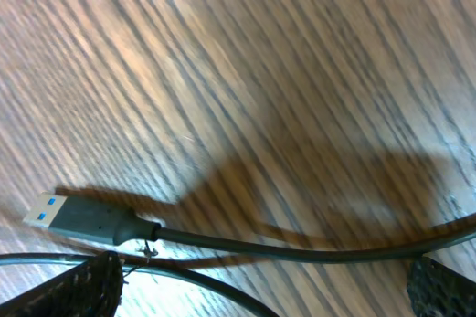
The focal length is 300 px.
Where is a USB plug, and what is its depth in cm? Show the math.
Location: (88, 219)
Endpoints: (88, 239), (96, 201)
Size in pixels = √((96 − 88)² + (239 − 201)²) = 39 px
Real size ≈ 1.4 cm
Distance from the camera = focal length × real size ÷ size in pixels = 300 × 1.4 ÷ 39 = 10.8 cm
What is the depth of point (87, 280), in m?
0.078
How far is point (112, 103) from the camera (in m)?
0.106
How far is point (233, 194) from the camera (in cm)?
10.4
